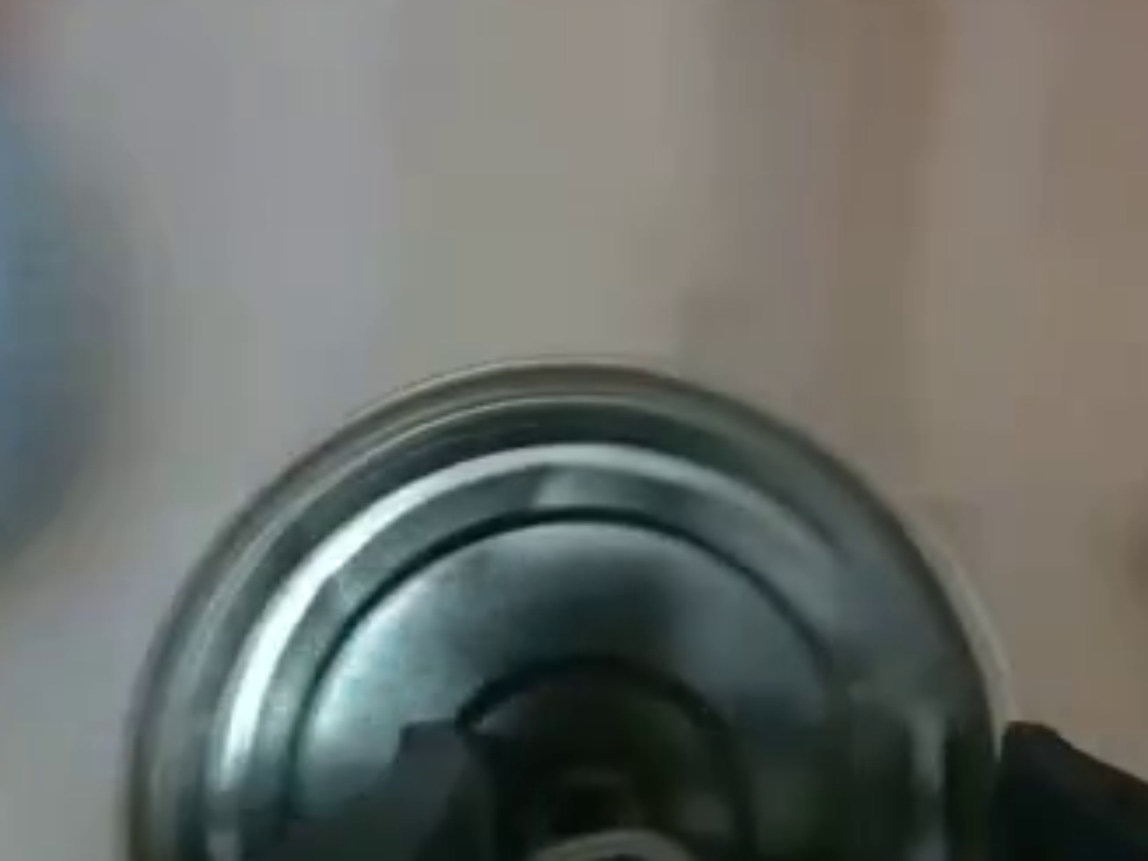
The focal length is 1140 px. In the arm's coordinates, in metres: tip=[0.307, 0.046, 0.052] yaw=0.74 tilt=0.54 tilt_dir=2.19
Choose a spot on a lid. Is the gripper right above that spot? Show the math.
Lid: at (568, 652)
Where the gripper would land: (703, 791)
Error right in the image ≈ -0.016 m
Error up in the image ≈ 0.016 m
Image right, in the arm's axes = (cos(yaw), sin(yaw)) = (cos(0.74), sin(0.74)) = (0.738, 0.674)
Image up, in the arm's axes = (-sin(yaw), cos(yaw)) = (-0.674, 0.738)
Move = error right × image right + error up × image up = -0.016 × (0.738, 0.674) + 0.016 × (-0.674, 0.738) = (-0.023, 0.001) m
Goal = tip + move = (0.307, 0.046) + (-0.023, 0.001) = (0.284, 0.047) m
Length of the move = √((-0.023)² + 0.001²) = 0.023 m
Lined up (within 0.02 m)? 0.023 ≥ 0.02, so no
